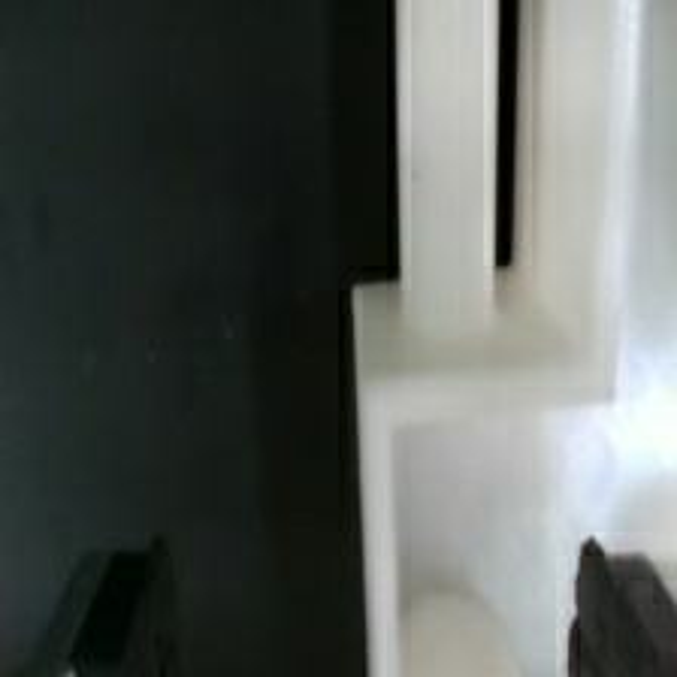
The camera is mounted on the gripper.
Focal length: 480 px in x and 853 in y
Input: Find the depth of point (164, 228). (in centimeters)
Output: ~9.0 centimeters
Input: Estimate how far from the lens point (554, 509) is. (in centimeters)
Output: ~10.2 centimeters
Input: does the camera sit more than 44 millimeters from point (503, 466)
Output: yes
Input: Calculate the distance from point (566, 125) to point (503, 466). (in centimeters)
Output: ~3.9 centimeters
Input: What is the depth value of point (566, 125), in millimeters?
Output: ~88 millimeters
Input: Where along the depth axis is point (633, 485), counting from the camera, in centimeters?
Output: ~10.1 centimeters
